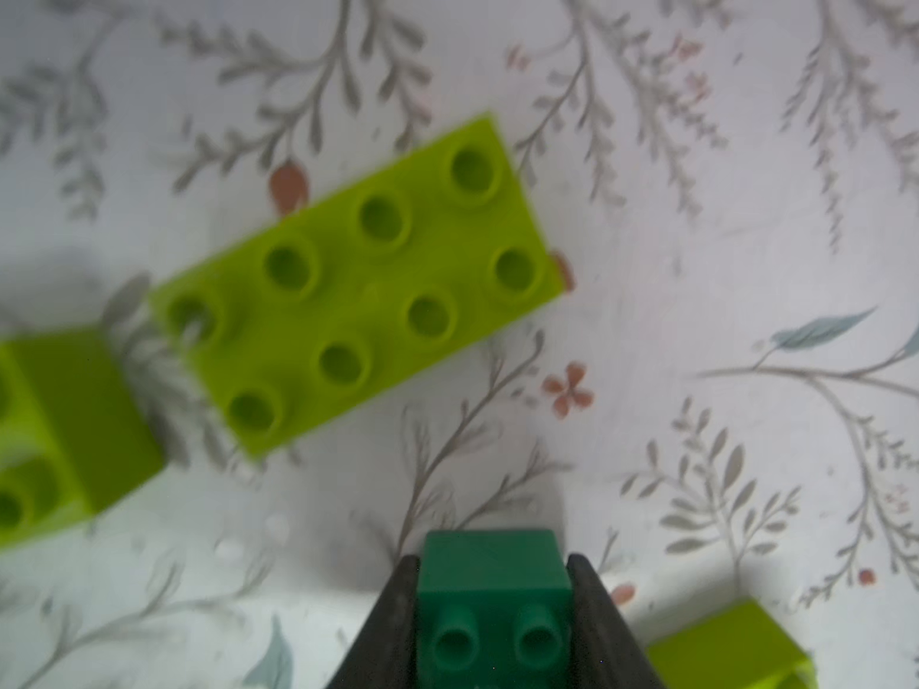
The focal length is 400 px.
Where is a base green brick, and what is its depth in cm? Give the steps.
Pixel: (492, 591)
Endpoints: (417, 619), (571, 619)
Span in pixels = 571 − 417 = 154 px
Actual span ≈ 2.9 cm
Depth = focal length × actual span ÷ span in pixels = 400 × 2.9 ÷ 154 = 7.5 cm
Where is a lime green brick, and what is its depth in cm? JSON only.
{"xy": [59, 449], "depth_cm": 6.6}
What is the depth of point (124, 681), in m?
0.09
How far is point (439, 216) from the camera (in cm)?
6.4
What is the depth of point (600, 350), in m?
0.09
